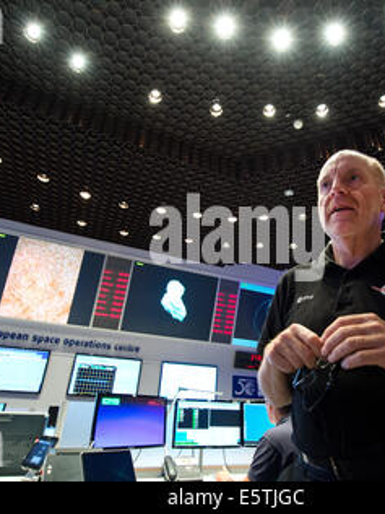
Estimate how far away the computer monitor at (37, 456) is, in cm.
239.8
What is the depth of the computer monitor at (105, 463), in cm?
217.0
